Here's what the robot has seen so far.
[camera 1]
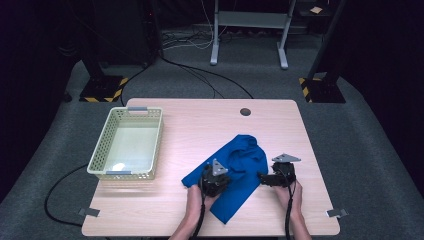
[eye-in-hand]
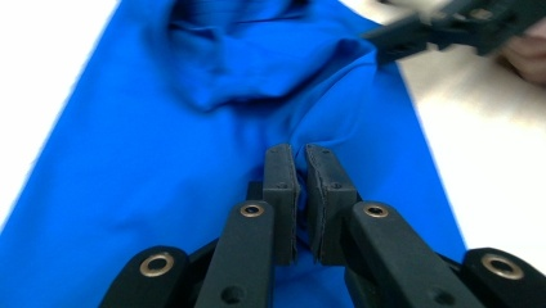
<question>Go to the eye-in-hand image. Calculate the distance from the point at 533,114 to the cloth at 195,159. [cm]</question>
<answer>21.1 cm</answer>
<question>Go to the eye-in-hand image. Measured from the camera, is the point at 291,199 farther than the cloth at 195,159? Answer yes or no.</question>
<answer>no</answer>
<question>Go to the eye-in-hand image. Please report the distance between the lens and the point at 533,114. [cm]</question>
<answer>17.8 cm</answer>
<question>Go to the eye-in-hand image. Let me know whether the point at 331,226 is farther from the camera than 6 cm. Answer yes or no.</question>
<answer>yes</answer>
